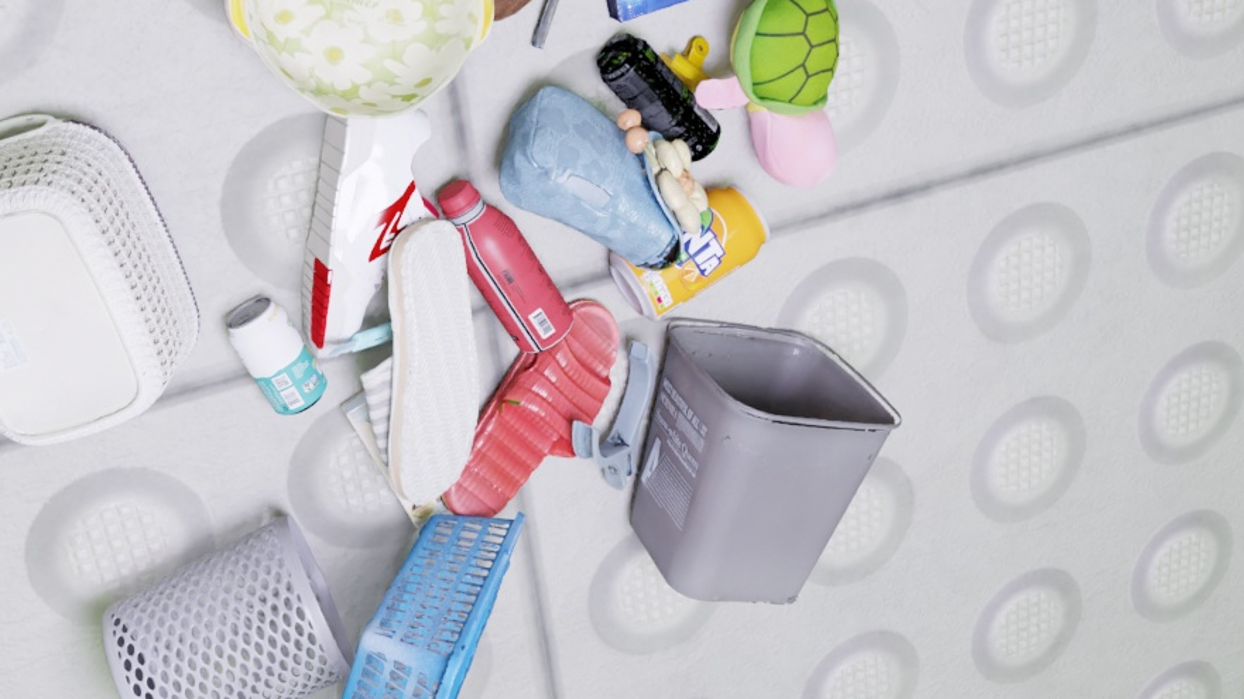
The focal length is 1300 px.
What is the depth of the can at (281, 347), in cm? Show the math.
Edge pixels: (242, 302), (307, 409)
Real span across the view: about 11.1 cm
Span in pixels = sqrt((307 - 242)^2 + (409 - 302)^2) = 125 px
Distance = focal length * real span / span in pixels = 1300 * 11.1 / 125 = 115.4 cm
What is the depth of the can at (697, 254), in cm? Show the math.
Edge pixels: (623, 295), (754, 208)
Real span across the view: about 15.0 cm
Span in pixels = sqrt((754 - 623)^2 + (295 - 208)^2) = 157 px
Distance = focal length * real span / span in pixels = 1300 * 15.0 / 157 = 124.2 cm
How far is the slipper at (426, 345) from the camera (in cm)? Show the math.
Edge pixels: (424, 220), (435, 502)
Real span across the view: about 25.2 cm
Span in pixels = sqrt((435 - 424)^2 + (502 - 220)^2) = 282 px
Distance = focal length * real span / span in pixels = 1300 * 25.2 / 282 = 116.2 cm
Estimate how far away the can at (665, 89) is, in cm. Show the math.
Edge pixels: (606, 42), (710, 154)
Real span across the view: about 14.1 cm
Span in pixels = sqrt((710 - 606)^2 + (154 - 42)^2) = 153 px
Distance = focal length * real span / span in pixels = 1300 * 14.1 / 153 = 119.8 cm
